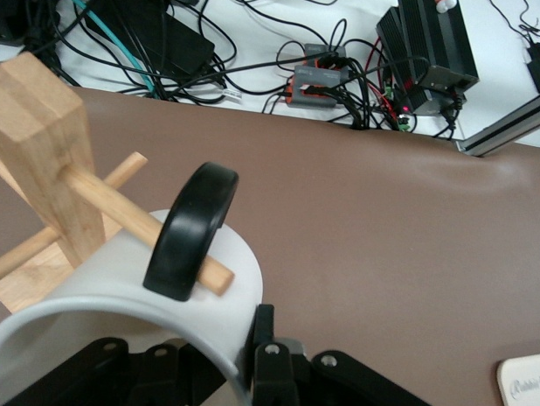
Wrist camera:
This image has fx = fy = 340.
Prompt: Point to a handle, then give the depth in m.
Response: x=190, y=230, 0.110 metres

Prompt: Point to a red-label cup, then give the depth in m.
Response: I don't see the red-label cup anywhere in the frame.

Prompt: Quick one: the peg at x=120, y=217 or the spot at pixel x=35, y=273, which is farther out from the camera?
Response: The spot at pixel x=35, y=273

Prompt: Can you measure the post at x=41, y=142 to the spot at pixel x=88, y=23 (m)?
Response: Around 0.504 metres

